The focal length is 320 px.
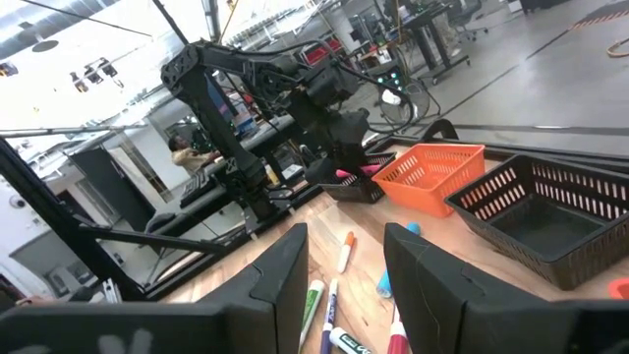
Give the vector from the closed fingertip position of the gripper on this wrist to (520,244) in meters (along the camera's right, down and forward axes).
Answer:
(0.167, 0.039, 0.166)

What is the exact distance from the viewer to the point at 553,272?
0.828ft

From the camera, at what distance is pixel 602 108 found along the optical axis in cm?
198.8

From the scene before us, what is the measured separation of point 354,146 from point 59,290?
345.4 centimetres

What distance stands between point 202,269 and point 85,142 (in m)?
3.737

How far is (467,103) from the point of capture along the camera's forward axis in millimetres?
3281

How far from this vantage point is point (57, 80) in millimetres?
3409

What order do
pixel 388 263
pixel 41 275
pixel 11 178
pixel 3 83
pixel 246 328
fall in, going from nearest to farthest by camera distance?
pixel 246 328
pixel 388 263
pixel 11 178
pixel 41 275
pixel 3 83

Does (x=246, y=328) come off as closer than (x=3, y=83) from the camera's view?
Yes

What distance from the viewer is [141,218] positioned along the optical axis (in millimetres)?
3415

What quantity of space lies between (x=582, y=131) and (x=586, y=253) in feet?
7.216

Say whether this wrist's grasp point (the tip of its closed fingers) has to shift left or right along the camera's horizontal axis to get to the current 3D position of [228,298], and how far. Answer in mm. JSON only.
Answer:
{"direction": "left", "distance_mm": 27}

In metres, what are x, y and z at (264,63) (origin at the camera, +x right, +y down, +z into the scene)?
(-0.085, -0.191, 0.531)

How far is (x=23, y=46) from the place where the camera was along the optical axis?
3.273 m

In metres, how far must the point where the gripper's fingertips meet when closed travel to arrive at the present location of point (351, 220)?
0.471

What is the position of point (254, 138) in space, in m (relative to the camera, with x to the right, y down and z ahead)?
(-0.246, -0.159, 1.269)

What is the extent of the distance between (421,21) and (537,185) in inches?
164.94

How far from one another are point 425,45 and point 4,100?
474.3cm

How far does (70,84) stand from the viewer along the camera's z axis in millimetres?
3450

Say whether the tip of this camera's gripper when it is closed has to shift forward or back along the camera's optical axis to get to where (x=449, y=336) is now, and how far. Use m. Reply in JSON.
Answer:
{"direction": "back", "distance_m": 0.045}

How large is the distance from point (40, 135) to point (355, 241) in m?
4.235

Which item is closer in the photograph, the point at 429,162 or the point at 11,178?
the point at 429,162

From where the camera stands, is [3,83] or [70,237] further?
[3,83]

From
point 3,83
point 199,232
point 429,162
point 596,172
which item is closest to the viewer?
point 596,172

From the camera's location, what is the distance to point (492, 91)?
319.8cm

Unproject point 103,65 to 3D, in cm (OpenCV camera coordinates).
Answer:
(-236.6, -125.5, 351.3)

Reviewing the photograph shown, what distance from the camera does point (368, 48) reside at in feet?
12.813
